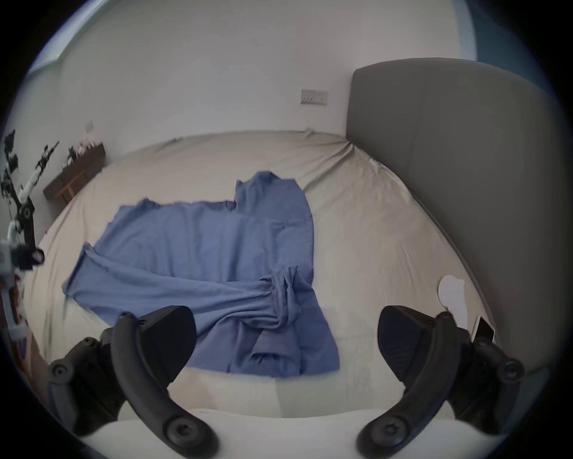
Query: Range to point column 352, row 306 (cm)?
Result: 22.5 centimeters
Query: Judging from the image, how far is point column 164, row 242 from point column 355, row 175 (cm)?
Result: 59.7 centimeters
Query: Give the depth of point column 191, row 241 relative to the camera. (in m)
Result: 0.306 meters
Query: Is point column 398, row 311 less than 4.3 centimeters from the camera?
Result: no
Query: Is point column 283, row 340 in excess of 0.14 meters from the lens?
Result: yes
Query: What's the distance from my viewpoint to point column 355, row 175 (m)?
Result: 0.544 meters
